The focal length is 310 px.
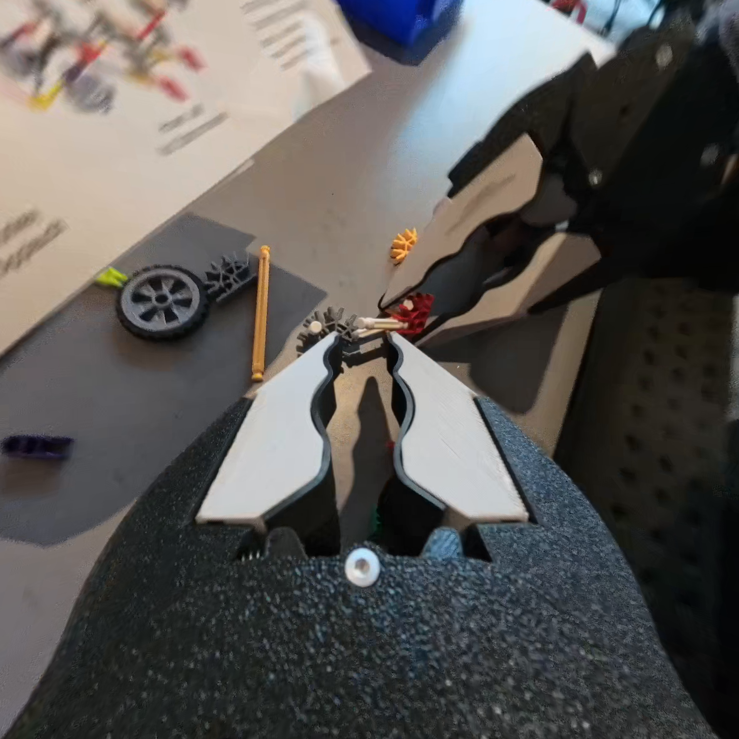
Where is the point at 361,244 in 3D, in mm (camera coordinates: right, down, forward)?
(-6, -87, 217)

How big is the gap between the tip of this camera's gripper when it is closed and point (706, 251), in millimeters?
274

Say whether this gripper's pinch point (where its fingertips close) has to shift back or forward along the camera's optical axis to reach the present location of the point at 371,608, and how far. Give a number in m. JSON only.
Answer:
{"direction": "back", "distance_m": 0.105}

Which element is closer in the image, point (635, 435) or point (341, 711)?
point (341, 711)

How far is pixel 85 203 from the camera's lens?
6.4cm

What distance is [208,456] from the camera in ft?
0.248

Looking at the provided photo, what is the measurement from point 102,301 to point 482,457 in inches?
8.20

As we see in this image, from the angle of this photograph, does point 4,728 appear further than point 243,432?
Yes

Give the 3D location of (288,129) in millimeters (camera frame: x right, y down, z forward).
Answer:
(-61, -183, 236)

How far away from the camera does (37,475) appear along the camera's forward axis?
0.466 ft

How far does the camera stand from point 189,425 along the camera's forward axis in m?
0.160

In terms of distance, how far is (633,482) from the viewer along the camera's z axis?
0.173m

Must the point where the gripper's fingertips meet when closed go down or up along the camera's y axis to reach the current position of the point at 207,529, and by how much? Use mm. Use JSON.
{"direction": "down", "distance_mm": 47}

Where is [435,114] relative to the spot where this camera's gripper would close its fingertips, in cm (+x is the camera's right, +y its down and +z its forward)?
(5.9, -21.2, 12.4)

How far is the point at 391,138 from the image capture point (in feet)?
0.839

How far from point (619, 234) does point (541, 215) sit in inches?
1.54

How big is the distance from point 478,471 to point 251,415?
0.062 meters

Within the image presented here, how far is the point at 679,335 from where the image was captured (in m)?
0.218

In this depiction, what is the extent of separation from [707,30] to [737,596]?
0.261 metres

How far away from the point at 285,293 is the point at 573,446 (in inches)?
7.76

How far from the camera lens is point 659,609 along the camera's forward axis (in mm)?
154

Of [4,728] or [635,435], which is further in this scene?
[635,435]

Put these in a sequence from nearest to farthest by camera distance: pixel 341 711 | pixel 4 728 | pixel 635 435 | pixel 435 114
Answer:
pixel 341 711 → pixel 4 728 → pixel 635 435 → pixel 435 114

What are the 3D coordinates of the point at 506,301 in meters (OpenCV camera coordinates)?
(0.072, -0.036, 0.163)

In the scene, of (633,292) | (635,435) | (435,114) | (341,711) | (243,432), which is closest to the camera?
(341,711)

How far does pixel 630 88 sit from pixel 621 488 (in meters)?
0.187

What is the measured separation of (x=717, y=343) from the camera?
8.80 inches
